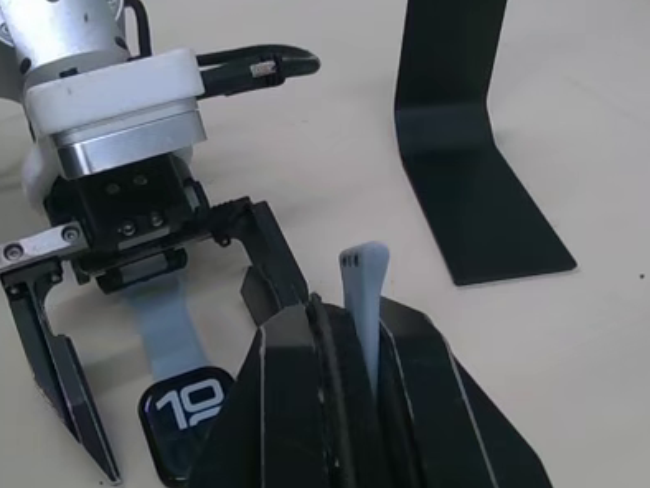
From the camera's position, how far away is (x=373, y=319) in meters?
0.076

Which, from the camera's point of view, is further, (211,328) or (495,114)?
(495,114)

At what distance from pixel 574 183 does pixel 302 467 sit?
0.308 meters

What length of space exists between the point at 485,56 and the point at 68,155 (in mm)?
228

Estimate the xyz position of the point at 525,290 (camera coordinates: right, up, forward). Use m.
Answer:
(0.084, -0.020, 0.278)

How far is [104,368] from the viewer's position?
0.791ft

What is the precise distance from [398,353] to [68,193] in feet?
0.598

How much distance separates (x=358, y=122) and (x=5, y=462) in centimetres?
25.2

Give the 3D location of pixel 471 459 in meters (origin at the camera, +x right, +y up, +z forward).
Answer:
(0.014, -0.021, 0.064)

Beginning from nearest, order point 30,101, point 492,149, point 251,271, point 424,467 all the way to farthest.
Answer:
point 424,467 < point 30,101 < point 251,271 < point 492,149

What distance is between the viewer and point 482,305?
27.2 centimetres

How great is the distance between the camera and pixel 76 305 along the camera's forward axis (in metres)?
0.264

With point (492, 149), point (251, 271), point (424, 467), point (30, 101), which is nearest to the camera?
point (424, 467)

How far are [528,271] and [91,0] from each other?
0.212 metres

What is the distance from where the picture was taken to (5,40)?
9.32 inches

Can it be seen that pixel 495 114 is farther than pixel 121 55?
Yes

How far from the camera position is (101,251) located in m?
0.224

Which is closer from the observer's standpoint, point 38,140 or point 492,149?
point 38,140

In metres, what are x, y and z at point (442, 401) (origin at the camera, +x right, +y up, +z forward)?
(0.012, -0.017, 0.069)

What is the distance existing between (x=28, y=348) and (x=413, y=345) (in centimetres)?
17.5

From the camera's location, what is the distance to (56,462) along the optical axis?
21.1 cm

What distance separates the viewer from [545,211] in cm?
32.0

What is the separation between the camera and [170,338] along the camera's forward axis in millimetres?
252
